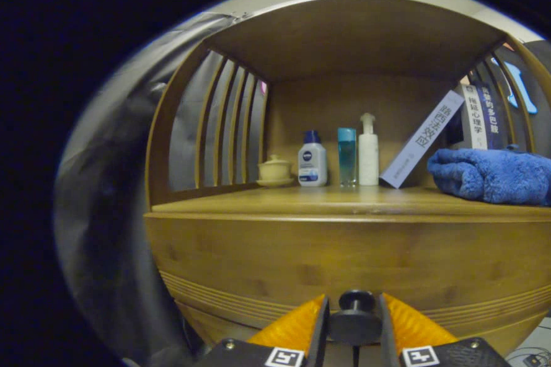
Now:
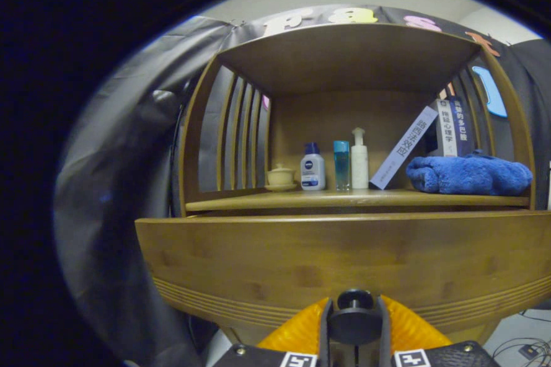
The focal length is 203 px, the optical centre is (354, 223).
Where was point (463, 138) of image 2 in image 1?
[494, 130]
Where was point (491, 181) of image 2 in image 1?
[547, 188]
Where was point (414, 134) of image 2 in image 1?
[437, 122]
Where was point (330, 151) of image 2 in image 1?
[333, 140]
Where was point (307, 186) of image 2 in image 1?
[305, 181]
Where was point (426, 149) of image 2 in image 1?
[447, 140]
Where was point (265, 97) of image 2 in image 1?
[261, 83]
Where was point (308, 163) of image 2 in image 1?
[307, 154]
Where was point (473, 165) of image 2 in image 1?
[528, 165]
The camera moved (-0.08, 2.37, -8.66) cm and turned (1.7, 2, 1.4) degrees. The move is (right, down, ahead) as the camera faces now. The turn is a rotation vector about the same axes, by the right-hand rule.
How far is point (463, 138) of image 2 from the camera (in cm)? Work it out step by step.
Match in image 1: (494, 130)
Lens distortion: too large to triangulate
Depth by eye ≈ 37.1 cm
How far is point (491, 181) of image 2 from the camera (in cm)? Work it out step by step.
Match in image 1: (547, 188)
Lens distortion: too large to triangulate
Depth by eye ≈ 21.8 cm
